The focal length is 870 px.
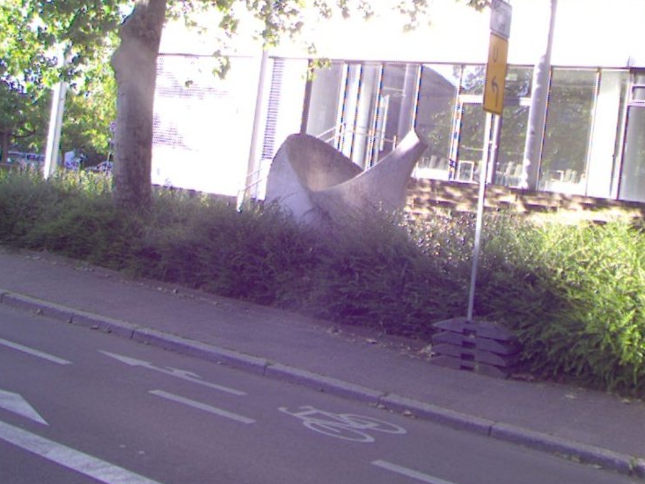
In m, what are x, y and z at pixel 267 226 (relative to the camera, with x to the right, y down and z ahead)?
(-0.65, -0.19, 10.49)

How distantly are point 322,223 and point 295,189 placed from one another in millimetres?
564

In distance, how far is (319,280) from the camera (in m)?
10.1

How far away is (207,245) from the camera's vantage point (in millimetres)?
10850

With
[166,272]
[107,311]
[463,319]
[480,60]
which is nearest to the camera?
[463,319]

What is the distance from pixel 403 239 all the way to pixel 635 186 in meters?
13.8

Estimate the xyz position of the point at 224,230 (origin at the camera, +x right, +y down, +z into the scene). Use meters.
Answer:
(-1.21, -0.14, 10.82)

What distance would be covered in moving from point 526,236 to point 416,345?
5.77 ft

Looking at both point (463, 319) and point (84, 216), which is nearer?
point (463, 319)

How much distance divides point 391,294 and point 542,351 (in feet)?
5.84

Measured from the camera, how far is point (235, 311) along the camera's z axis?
1036cm

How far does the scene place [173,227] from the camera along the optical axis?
1249 cm

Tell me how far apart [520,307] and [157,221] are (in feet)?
17.8

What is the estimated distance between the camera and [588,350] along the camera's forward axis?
26.4ft

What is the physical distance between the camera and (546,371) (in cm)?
840

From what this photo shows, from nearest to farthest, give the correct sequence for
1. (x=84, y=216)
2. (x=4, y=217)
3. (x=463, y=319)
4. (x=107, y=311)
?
(x=463, y=319), (x=107, y=311), (x=84, y=216), (x=4, y=217)

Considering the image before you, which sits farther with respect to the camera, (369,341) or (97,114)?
(97,114)

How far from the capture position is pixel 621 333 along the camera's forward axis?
26.5 ft

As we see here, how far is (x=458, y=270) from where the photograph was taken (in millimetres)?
9031

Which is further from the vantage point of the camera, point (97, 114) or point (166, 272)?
point (97, 114)

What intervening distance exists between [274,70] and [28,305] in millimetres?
17997

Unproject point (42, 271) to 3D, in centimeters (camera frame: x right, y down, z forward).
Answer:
(-371, 37, 1165)

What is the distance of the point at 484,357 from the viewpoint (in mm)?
8344
